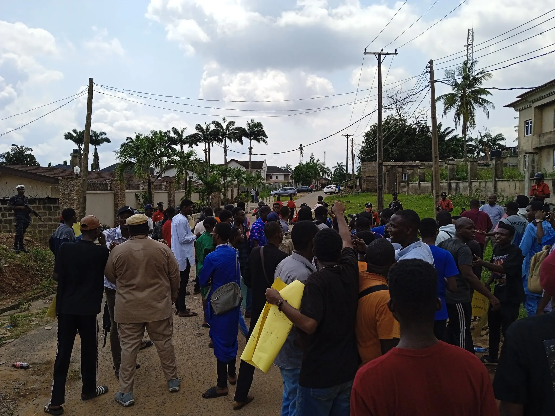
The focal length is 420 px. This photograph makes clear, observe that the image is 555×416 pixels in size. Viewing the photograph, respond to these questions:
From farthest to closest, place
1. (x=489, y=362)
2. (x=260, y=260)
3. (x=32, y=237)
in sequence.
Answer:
1. (x=32, y=237)
2. (x=489, y=362)
3. (x=260, y=260)

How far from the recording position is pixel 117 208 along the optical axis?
21016mm

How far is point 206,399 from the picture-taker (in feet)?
14.5

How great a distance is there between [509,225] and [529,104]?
96.3 feet

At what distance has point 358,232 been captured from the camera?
5328mm

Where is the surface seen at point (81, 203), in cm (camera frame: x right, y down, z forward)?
(-685, -15, 1462)

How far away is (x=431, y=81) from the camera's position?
16.3 meters

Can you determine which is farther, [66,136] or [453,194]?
[66,136]

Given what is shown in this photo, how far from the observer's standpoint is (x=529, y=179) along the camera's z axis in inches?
611

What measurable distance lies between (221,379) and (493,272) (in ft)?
11.1

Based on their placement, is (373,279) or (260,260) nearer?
(373,279)

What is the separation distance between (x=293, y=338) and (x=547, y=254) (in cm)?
312

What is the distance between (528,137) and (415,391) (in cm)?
3337

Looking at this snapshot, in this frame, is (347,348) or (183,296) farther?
(183,296)

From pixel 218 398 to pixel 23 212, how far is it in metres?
9.63

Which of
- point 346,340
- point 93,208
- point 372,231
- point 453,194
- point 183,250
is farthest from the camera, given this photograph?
point 453,194

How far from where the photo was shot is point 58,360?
4.29 meters

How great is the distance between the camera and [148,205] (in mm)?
8859

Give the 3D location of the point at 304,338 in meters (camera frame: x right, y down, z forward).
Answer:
(0.17, 0.83, 2.66)

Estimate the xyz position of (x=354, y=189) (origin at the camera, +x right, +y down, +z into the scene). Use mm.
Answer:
(8022, -1938, 43719)

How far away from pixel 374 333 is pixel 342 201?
3142cm

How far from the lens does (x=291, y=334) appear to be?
3072 millimetres

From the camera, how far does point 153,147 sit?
1795 centimetres
